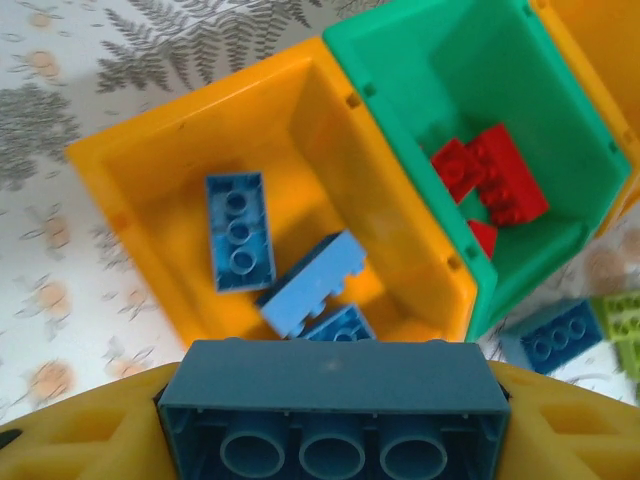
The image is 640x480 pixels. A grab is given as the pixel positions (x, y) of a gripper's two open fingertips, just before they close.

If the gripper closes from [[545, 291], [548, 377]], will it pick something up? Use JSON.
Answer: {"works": true}

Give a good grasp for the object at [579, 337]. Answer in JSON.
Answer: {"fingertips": [[531, 301], [563, 372]]}

